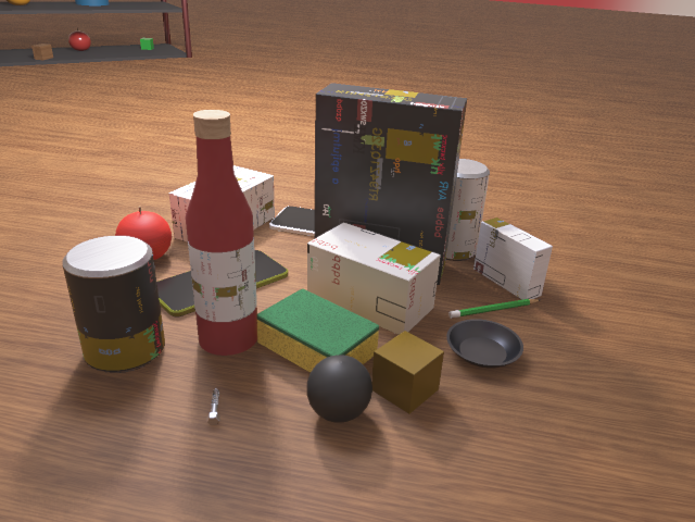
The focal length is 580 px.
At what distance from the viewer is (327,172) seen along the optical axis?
2.243 ft

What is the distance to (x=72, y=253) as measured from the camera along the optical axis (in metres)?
0.53

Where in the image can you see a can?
(115, 302)

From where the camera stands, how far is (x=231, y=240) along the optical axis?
52.6cm

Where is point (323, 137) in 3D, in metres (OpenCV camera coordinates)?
(-0.027, -0.140, 0.665)

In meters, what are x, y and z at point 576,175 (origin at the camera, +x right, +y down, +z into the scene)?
(0.432, -0.161, 1.082)

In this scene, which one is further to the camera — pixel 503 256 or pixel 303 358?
pixel 503 256

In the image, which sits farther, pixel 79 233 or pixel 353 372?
pixel 79 233

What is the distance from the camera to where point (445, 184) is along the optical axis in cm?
65.1

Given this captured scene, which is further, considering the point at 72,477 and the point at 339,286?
the point at 339,286

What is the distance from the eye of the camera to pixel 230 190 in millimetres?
516

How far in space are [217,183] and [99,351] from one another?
7.44 inches

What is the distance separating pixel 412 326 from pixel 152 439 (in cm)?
28.1

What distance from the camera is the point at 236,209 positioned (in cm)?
52.1

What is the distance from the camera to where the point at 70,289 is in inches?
20.47

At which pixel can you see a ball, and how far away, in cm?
(339, 388), 47.5 cm

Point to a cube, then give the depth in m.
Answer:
[406,371], 0.500 m

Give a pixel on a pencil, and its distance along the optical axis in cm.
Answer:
[492, 308], 66.3 cm

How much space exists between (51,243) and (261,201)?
273 mm

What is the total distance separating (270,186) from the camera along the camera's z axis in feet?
2.75

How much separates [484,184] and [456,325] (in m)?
0.21
